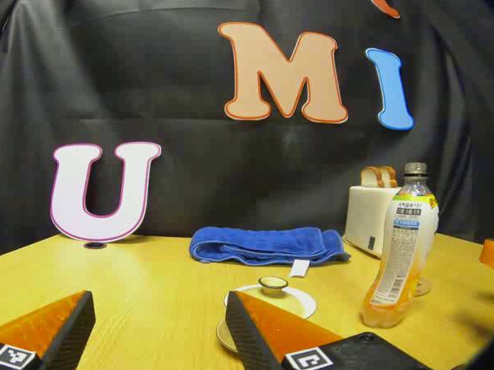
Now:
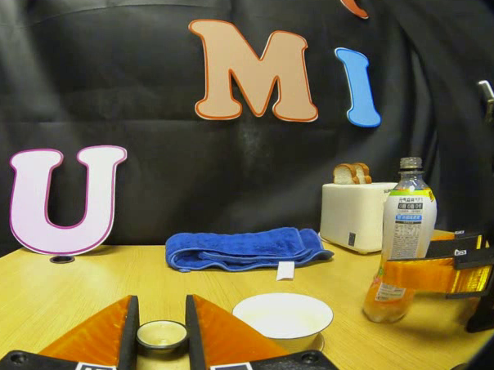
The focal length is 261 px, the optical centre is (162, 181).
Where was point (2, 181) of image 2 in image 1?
[45, 173]
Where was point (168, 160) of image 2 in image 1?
[200, 157]
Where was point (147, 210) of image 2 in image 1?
[179, 204]
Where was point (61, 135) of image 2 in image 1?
[101, 131]
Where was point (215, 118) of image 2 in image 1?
[244, 118]
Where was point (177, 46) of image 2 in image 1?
[208, 48]
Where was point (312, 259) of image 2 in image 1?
[329, 259]
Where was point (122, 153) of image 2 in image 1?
[156, 149]
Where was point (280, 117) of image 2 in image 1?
[309, 118]
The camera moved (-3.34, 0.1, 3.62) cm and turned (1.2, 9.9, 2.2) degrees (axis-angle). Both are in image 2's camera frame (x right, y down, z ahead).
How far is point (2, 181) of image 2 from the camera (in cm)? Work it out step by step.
Same point in image 1: (45, 173)
Lens distortion: too large to triangulate
Depth by eye ≈ 54.8 cm
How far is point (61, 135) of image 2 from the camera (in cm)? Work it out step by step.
Same point in image 1: (101, 131)
Lens distortion: too large to triangulate
Depth by eye ≈ 59.3 cm
